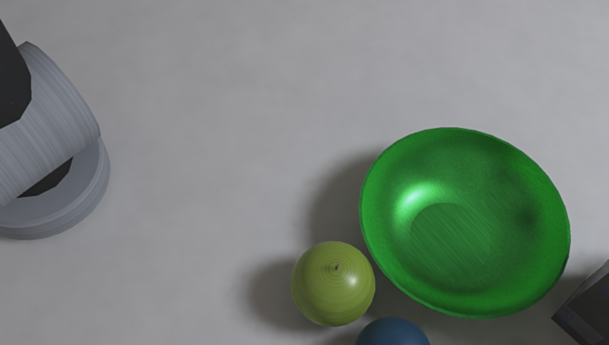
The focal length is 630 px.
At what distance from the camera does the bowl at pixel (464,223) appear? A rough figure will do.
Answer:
625 millimetres
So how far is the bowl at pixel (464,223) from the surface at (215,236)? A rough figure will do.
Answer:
248 millimetres
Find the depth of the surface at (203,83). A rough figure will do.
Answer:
702 millimetres
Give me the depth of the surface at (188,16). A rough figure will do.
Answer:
752 millimetres
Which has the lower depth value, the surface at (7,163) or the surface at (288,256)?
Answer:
the surface at (7,163)
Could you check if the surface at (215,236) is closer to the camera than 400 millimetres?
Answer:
no
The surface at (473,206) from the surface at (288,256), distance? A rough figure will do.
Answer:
195 millimetres
